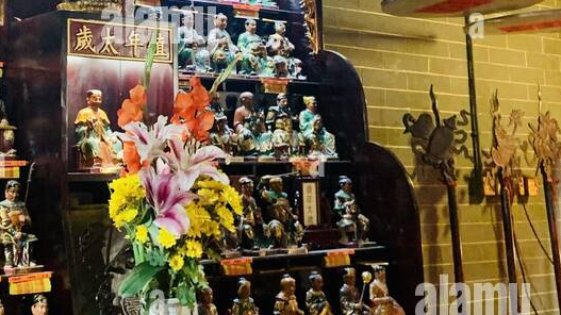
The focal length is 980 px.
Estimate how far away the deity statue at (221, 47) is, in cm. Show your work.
Edges: (216, 14), (224, 73)
True size ≈ 27.0 cm
Size in pixels = √((224 − 216)² + (73 − 14)²) = 60 px
Distance from the camera = focal length × true size / size in pixels = 980 × 27.0 / 60 = 441.0 cm
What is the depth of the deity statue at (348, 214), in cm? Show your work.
Edges: (339, 177), (359, 244)
True size ≈ 32.5 cm
Size in pixels = √((359 − 339)² + (244 − 177)²) = 70 px
Distance from the camera = focal length × true size / size in pixels = 980 × 32.5 / 70 = 455.0 cm
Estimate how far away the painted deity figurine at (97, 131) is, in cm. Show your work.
Edges: (87, 91), (108, 173)
True size ≈ 30.6 cm
Size in pixels = √((108 − 87)² + (173 − 91)²) = 85 px
Distance from the camera = focal length × true size / size in pixels = 980 × 30.6 / 85 = 352.8 cm
